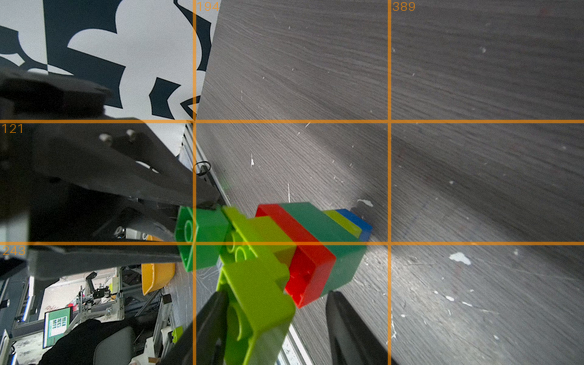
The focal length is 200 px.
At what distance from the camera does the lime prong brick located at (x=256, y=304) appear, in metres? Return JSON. {"answer_m": 0.079}
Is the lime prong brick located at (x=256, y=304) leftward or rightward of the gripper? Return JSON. {"answer": "left"}
